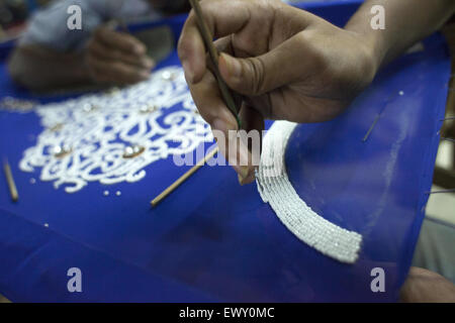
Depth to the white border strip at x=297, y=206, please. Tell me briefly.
316 mm, roughly.
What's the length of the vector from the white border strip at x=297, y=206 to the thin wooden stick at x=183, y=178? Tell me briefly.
Somewhere around 122 mm.
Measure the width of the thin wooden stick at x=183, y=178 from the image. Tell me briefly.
That'd be about 5 mm.
